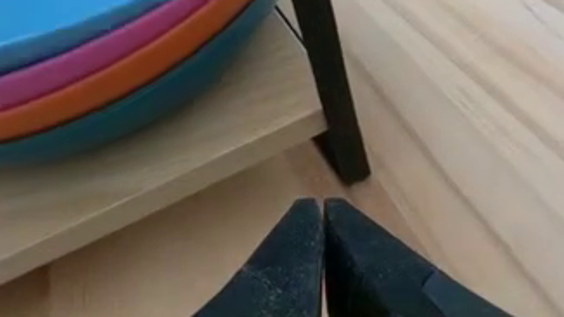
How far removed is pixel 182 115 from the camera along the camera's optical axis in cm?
21.3

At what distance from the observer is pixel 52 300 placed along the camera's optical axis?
0.221 m

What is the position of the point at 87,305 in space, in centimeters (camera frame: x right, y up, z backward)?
(-7.4, -5.6, -21.6)

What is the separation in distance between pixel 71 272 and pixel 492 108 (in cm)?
18.2

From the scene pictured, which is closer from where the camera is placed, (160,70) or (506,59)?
(160,70)

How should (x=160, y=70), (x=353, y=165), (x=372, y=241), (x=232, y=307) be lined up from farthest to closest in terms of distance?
(x=353, y=165), (x=160, y=70), (x=372, y=241), (x=232, y=307)

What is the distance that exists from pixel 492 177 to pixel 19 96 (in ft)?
0.535

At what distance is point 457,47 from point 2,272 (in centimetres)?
20.7

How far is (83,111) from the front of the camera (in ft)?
0.589

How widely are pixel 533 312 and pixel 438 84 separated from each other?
0.345 feet

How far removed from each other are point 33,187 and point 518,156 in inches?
7.13

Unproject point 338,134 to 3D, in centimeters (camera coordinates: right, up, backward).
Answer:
(2.0, 0.9, -20.1)

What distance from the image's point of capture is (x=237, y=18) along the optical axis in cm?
19.1

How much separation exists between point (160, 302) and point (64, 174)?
5.9 cm

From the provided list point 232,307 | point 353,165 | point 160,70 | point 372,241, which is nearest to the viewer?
point 232,307

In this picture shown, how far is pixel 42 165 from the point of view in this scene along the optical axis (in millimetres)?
214

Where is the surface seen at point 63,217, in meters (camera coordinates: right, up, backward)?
(-0.076, -0.020, -0.197)

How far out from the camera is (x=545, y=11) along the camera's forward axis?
0.254 metres

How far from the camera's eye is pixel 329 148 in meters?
0.226

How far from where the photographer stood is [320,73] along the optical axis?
0.597 ft

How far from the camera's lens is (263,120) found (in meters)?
0.203

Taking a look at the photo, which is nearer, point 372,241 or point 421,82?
point 372,241

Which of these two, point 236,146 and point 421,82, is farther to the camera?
point 421,82
